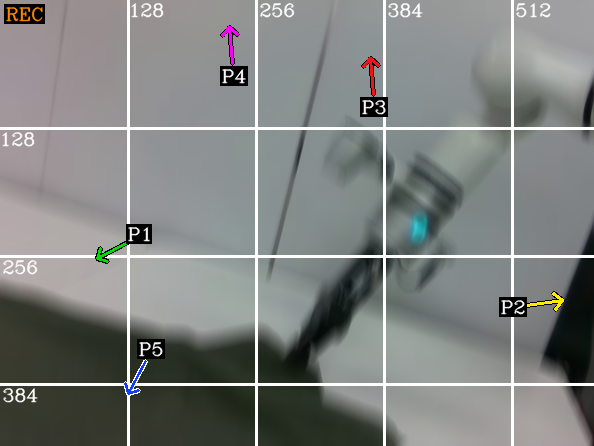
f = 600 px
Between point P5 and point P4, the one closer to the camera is point P5.
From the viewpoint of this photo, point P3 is 78 centimetres away.
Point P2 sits 80 centimetres from the camera.
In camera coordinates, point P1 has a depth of 76 centimetres.
